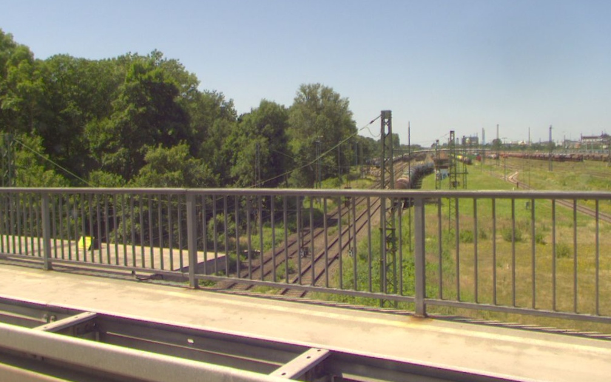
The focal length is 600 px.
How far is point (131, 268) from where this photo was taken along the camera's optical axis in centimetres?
639

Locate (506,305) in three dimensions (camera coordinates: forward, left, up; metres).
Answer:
(38.09, -12.32, -6.77)

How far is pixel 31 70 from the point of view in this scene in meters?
64.6

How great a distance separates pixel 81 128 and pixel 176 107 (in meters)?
12.6

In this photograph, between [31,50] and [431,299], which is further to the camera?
[31,50]

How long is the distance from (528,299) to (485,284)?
15.2ft

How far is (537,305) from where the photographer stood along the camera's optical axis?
38.0 metres

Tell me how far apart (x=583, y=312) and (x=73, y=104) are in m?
57.5

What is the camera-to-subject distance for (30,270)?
23.5ft

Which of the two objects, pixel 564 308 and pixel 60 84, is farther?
pixel 60 84

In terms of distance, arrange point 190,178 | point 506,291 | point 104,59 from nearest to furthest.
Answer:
point 506,291
point 190,178
point 104,59

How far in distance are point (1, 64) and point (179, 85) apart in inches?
836

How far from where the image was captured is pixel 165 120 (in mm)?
72382

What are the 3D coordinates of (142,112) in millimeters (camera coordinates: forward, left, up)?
(65015, 18220, 8470)

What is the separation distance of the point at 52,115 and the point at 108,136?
6751 mm

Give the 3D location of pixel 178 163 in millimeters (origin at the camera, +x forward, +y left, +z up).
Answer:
(51174, 11073, 2291)

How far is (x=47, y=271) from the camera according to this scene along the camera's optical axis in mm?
7094

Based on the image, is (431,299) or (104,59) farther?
(104,59)

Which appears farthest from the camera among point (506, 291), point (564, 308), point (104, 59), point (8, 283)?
point (104, 59)

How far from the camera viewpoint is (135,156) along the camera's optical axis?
2580 inches

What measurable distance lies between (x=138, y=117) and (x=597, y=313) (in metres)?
48.3

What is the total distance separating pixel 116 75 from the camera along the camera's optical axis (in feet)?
231

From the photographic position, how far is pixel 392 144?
77.1ft
